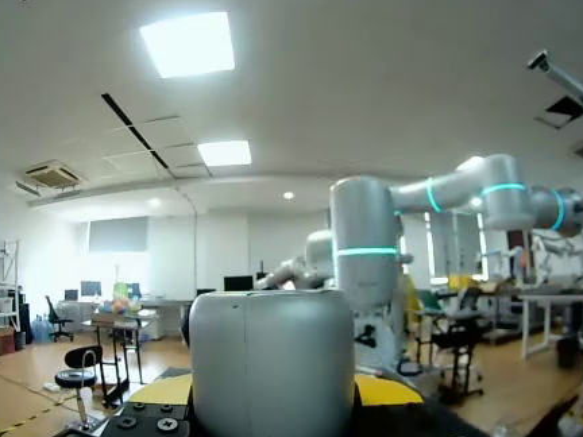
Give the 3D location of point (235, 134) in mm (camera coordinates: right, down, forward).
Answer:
(-608, -946, 3042)

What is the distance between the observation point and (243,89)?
230.6 cm

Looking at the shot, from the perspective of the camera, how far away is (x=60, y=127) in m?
2.128

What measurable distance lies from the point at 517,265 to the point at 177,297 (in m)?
6.251

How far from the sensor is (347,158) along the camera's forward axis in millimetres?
3778

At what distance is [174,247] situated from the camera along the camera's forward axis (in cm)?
478.0

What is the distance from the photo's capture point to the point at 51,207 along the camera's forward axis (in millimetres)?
3842

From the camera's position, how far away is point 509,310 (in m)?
3.846

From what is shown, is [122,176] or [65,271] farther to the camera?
[65,271]

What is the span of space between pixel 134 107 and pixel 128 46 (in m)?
0.808

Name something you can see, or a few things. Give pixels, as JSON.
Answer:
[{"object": "probe", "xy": [271, 422]}]

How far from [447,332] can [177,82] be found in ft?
10.418

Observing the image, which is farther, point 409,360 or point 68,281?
point 68,281

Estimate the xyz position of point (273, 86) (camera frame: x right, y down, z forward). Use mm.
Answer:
(-147, -1155, 2310)

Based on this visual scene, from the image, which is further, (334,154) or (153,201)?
(153,201)

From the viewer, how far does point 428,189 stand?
72.5 centimetres

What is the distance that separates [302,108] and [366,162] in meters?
1.578

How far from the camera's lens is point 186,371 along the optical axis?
0.758m
